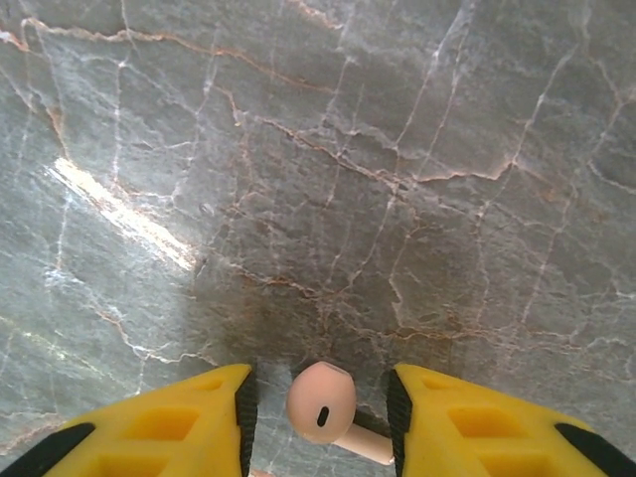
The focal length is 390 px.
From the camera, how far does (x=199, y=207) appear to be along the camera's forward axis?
8.1 cm

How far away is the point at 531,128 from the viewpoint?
0.07 meters

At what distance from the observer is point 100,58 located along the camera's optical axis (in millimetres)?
73

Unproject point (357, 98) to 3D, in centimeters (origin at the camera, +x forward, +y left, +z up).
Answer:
(7.4, -0.7, 2.6)

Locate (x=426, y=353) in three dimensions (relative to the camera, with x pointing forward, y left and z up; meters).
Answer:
(0.090, -0.024, -0.027)

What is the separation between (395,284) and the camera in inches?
3.34

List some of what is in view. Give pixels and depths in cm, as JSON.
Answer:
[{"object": "grey marble table", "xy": [328, 179], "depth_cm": 7.8}]

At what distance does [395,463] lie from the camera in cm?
9.0

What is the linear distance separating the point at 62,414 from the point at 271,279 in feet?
0.22

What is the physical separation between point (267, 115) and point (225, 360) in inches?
2.23

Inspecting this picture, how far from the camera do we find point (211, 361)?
92 millimetres

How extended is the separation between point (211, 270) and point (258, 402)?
0.04 m

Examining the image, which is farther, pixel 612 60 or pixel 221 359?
pixel 221 359

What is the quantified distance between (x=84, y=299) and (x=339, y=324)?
0.06 meters

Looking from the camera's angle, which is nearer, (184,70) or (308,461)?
(184,70)

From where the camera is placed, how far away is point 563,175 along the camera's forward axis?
0.08m

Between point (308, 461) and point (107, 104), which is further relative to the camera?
point (308, 461)

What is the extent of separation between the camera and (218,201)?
0.08 m
